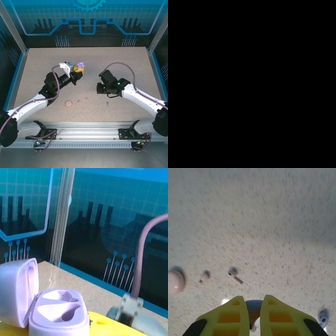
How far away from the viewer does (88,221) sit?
809mm

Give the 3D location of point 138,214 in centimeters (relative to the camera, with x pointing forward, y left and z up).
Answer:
(70.4, -18.7, 13.3)

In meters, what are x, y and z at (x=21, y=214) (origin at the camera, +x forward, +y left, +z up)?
(0.676, 0.226, 0.138)

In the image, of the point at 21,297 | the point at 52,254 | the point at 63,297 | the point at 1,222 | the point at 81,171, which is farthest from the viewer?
the point at 52,254

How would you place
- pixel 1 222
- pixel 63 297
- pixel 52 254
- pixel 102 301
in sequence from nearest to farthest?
pixel 63 297 → pixel 1 222 → pixel 102 301 → pixel 52 254

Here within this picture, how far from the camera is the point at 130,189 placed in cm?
69.9

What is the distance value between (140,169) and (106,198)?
0.150m

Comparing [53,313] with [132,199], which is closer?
[53,313]

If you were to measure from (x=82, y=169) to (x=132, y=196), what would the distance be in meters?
0.232

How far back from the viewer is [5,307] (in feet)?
0.180

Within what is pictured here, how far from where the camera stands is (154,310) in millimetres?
703

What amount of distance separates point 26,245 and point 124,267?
0.393 m

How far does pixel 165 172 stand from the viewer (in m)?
0.636

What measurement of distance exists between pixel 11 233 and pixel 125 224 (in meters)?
0.417

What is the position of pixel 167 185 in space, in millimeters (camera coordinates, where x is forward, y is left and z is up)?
(642, -258, 207)

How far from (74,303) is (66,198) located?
2.572 feet

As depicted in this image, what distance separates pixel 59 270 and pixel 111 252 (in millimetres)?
230

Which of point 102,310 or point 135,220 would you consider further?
point 135,220

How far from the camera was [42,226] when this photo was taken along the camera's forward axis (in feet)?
2.595

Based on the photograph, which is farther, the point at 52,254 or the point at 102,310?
the point at 52,254

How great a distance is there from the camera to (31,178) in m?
0.663

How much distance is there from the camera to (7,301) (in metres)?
0.054

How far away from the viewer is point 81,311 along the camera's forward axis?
0.068 metres
